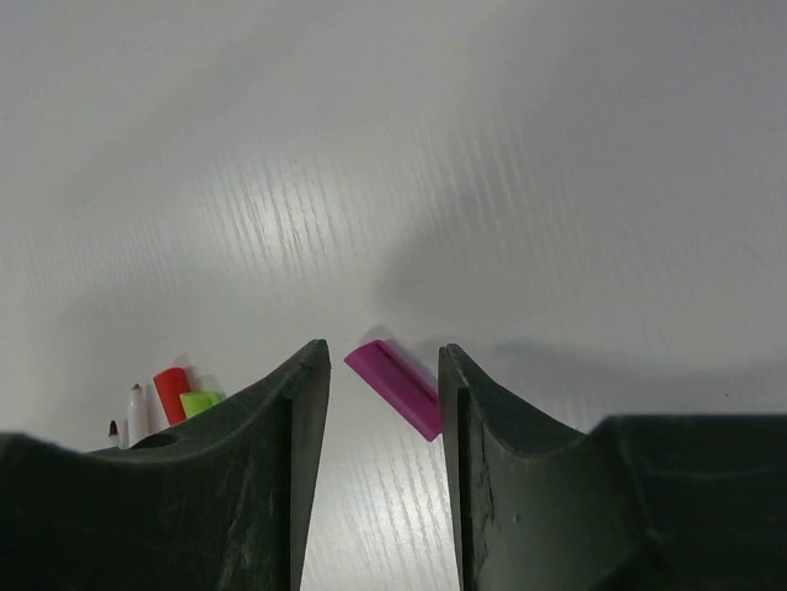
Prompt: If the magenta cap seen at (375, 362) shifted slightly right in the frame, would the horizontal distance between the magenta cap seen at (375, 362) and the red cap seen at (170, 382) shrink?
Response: no

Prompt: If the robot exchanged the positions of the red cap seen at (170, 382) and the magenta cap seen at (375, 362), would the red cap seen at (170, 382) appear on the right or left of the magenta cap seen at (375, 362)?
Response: right

